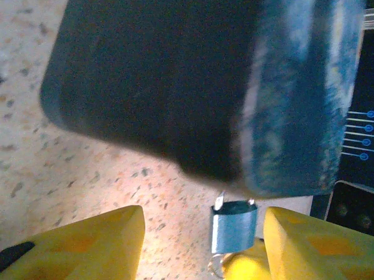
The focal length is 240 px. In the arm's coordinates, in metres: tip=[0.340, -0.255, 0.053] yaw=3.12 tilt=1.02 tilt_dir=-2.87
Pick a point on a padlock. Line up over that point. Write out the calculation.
Padlock: at (234, 227)
Spot straight below the gripper: (129, 190)
Offset right in the picture ~ 0.030 m
Offset up in the picture ~ -0.022 m
Picture right, in the arm's axes = (cos(yaw), sin(yaw)) = (cos(3.12), sin(3.12)) = (-1.000, 0.022)
Picture up, in the arm's axes = (-sin(yaw), cos(yaw)) = (-0.022, -1.000)
Move = offset right * picture right + offset up * picture up = 0.030 * (-1.000, 0.022) + (-0.022) * (-0.022, -1.000) = (-0.030, 0.023) m
Target = tip + move = (0.340, -0.255) + (-0.030, 0.023) = (0.310, -0.232) m
Distance to move = sqrt((-0.030)**2 + 0.023**2) = 0.038 m
Lined up before moving (within 0.02 m)? 0.038 >= 0.02, so no
